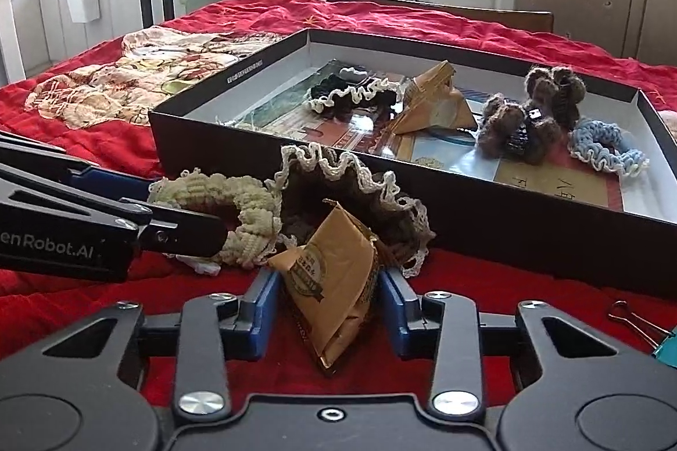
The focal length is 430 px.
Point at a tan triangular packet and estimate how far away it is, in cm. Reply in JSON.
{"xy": [328, 271], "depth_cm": 13.3}
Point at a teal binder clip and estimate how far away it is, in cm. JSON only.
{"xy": [665, 338], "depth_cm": 13.7}
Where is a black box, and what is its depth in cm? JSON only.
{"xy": [508, 225], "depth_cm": 17.9}
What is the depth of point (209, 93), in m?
0.294
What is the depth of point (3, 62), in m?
1.127
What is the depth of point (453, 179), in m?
0.181
